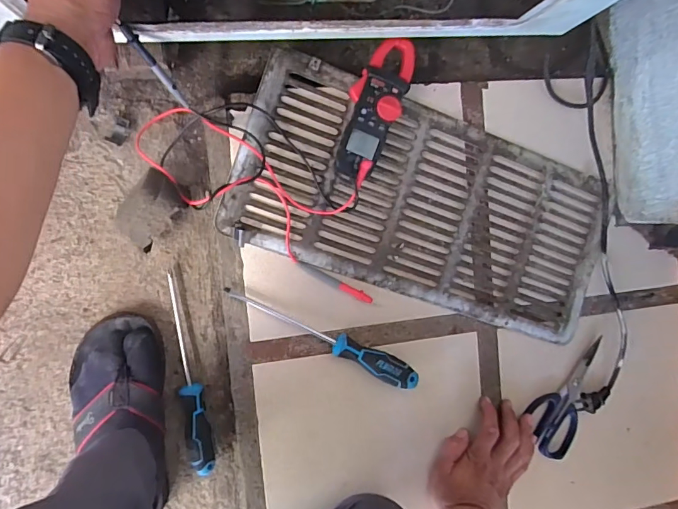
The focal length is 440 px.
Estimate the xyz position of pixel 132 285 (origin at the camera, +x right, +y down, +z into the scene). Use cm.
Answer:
(-25.3, 3.8, 53.0)

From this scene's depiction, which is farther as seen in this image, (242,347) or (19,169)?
(242,347)

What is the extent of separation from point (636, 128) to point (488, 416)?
0.421m

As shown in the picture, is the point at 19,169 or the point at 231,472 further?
the point at 231,472

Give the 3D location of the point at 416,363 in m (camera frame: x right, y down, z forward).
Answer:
(0.100, 0.142, 0.576)

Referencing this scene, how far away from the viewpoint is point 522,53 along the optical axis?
2.031 ft

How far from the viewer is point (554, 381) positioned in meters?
0.616

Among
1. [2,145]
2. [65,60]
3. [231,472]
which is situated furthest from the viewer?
[231,472]

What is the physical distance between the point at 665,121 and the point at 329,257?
443 millimetres

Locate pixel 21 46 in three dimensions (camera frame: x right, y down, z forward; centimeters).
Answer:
(-21.3, -13.9, 28.5)

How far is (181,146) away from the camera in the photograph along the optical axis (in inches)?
20.61

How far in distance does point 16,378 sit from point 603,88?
2.751 ft

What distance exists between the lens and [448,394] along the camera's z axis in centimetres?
58.8

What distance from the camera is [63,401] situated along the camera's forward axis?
1.745 feet

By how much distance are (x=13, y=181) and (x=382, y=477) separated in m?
0.531

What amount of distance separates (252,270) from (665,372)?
65.1cm

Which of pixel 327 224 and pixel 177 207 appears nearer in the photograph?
pixel 177 207

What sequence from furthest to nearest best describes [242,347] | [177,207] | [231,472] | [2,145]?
[231,472] > [242,347] > [177,207] > [2,145]

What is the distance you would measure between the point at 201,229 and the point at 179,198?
63mm

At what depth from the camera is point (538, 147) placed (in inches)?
23.46

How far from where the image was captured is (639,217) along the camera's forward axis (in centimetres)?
59.4

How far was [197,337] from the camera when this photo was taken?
0.552 m

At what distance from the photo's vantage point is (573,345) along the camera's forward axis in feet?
2.018
